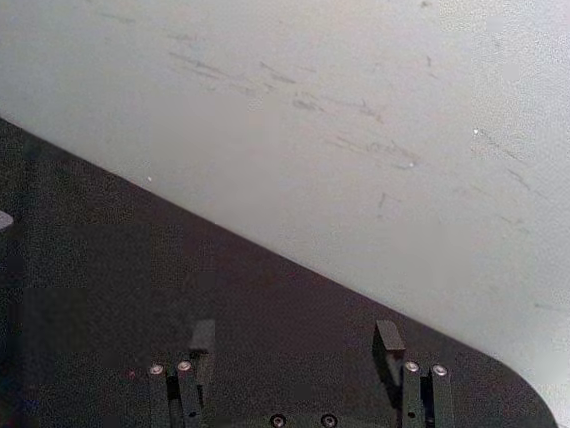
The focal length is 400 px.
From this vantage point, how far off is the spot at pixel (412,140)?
37.7 cm
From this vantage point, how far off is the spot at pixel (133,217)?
41.0 cm
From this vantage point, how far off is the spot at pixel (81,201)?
40.0 cm
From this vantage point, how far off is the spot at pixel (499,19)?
32.2 cm
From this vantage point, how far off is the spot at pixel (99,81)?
43.9 cm
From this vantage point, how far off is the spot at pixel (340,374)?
34.5 cm
